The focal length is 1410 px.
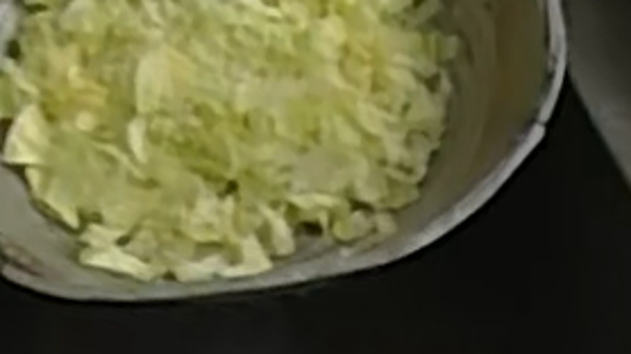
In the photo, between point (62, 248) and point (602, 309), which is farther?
point (602, 309)

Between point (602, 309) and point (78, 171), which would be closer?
point (78, 171)

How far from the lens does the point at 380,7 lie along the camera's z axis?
117.1 cm

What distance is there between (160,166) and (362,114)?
16.7 centimetres

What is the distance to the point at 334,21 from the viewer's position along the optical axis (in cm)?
113.1

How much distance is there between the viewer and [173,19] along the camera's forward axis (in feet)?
3.721

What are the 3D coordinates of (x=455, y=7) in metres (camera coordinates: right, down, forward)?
(0.115, -0.139, 1.153)

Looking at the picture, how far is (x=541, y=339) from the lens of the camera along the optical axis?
4.131 feet

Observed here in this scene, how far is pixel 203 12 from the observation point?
1116 mm

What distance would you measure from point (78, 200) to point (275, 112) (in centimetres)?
16.7

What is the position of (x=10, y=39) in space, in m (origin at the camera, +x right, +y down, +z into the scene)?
(-0.249, -0.112, 1.145)

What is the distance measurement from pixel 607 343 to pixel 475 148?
26.2 centimetres

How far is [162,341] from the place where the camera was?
1.326 metres

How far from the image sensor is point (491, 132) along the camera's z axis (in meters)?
1.082

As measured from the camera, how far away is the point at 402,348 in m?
1.291

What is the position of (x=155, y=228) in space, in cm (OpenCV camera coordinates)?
(-12.2, 3.9, 107.0)

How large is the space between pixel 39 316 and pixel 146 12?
0.384 m

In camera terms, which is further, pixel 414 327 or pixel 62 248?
pixel 414 327

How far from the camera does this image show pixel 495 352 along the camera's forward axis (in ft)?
4.189

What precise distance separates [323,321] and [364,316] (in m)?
0.038

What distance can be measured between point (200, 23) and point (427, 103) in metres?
0.197
